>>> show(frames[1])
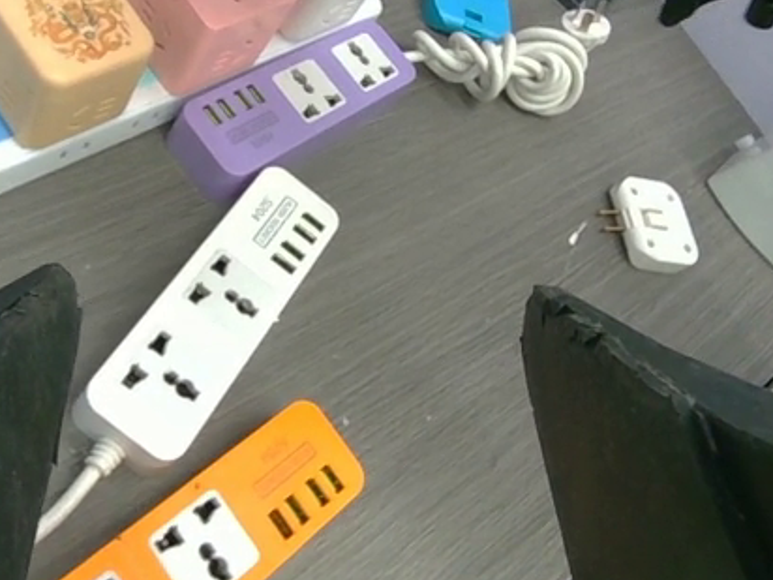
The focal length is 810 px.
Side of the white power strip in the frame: left.
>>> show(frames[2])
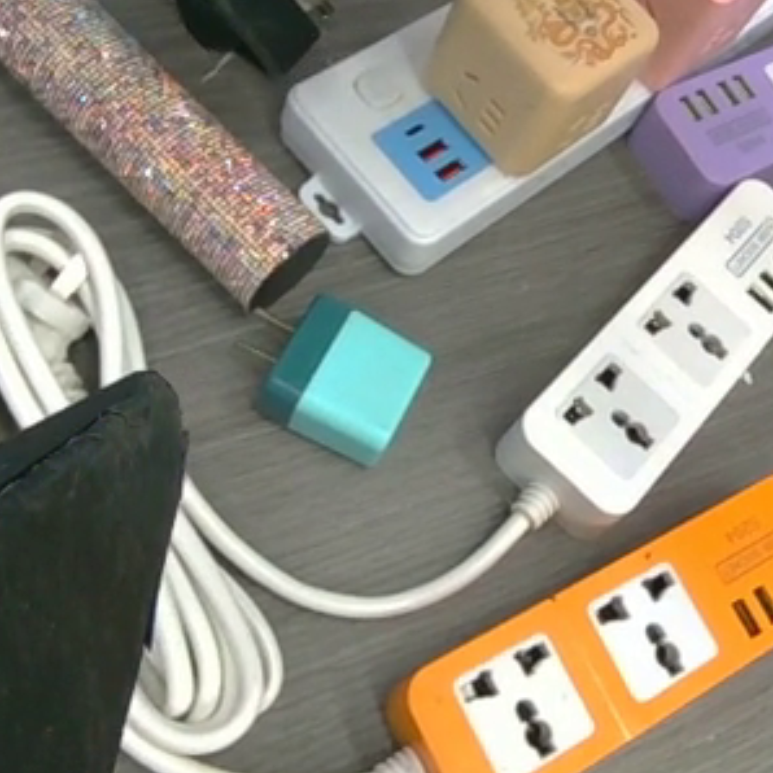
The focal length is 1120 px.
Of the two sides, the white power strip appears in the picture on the right.
